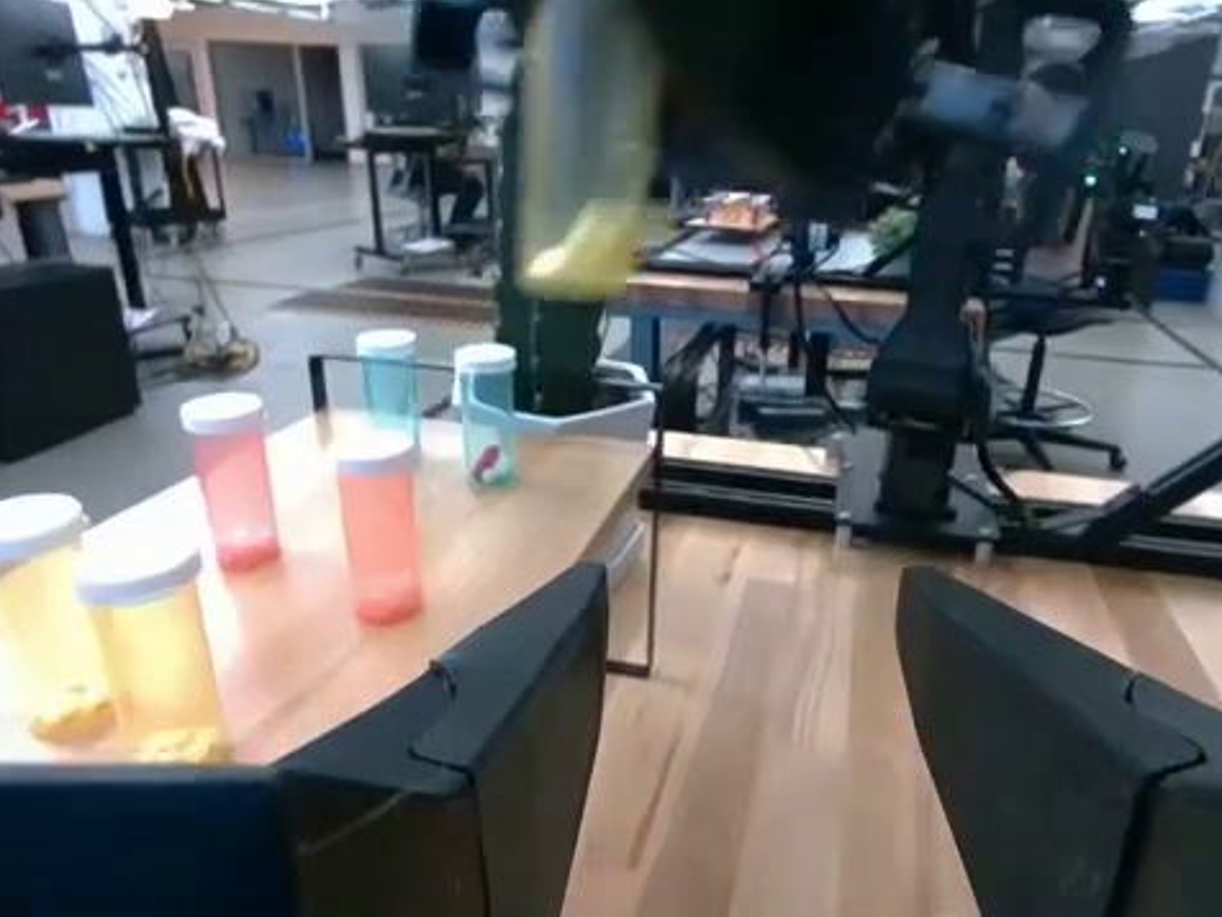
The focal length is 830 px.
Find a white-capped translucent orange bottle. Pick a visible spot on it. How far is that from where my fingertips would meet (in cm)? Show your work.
Where the fingertips would meet: at (770, 607), depth ≈ 11.0 cm
White-capped translucent orange bottle: at (16, 535), depth ≈ 20.3 cm
Ahead = object depth - fingertip depth = 20.3 - 11.0 = 9.3 cm
Right of the fingertips ≈ -17.7 cm
Down from the fingertips ≈ -0.1 cm
Total distance = √(ahead² + right² + down²) = √(9.3² + (-17.7)² + (-0.1)²) = 20.0 cm
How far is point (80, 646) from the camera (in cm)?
21.8
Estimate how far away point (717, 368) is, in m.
2.821
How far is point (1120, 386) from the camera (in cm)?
362.4
